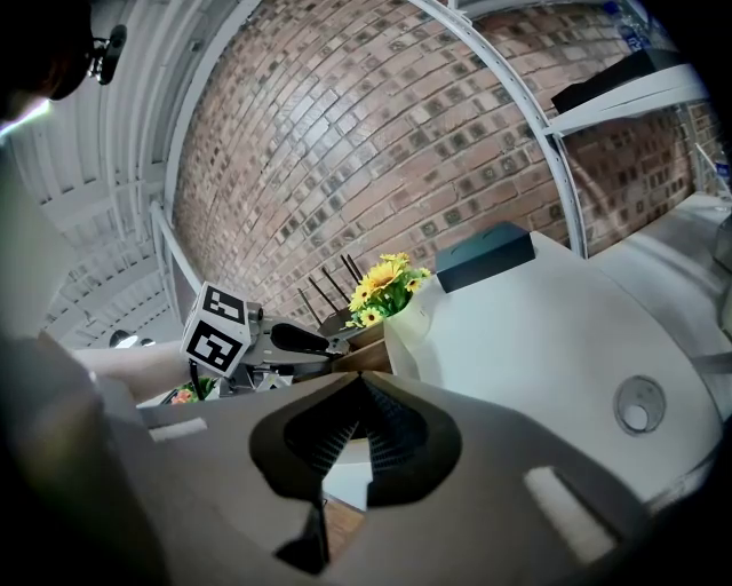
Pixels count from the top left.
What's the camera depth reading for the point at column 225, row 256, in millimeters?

970

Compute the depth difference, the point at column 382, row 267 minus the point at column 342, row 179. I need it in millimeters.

-145

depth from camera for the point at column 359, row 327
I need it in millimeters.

462

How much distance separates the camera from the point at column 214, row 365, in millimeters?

144

